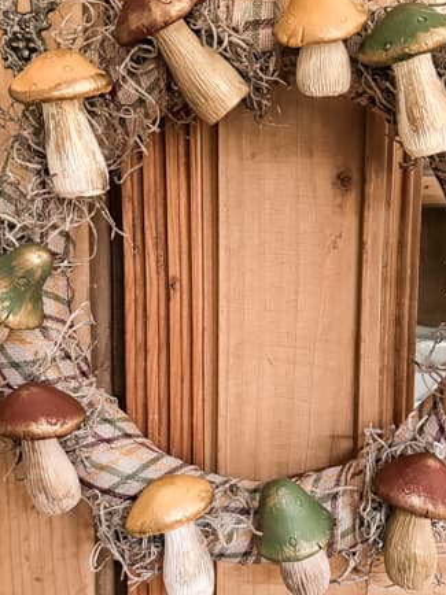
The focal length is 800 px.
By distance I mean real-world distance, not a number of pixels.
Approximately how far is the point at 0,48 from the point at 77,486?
0.90 ft

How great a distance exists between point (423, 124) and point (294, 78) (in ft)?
0.31

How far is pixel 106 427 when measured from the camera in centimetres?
49

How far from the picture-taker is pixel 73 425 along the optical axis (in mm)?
453

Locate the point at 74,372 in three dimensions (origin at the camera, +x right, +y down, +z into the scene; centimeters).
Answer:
(-9, 5, 49)

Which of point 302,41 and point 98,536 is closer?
point 302,41

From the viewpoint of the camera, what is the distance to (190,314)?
1.71 feet

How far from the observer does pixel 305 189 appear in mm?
517

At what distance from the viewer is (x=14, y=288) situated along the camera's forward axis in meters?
0.44

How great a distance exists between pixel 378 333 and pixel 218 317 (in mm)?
106

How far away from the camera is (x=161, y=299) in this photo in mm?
518

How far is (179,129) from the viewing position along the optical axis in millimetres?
510

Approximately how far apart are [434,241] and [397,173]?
0.17ft

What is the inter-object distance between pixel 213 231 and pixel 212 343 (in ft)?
0.24

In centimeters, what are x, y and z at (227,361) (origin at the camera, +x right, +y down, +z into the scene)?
(0, 4, 53)

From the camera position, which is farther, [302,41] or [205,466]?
[205,466]

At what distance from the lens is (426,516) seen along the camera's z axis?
446mm

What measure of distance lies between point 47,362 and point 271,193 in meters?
0.18

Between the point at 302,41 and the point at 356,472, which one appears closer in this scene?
the point at 302,41

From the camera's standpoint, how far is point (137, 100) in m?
0.47

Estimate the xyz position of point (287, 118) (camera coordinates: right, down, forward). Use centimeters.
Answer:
(4, -12, 51)
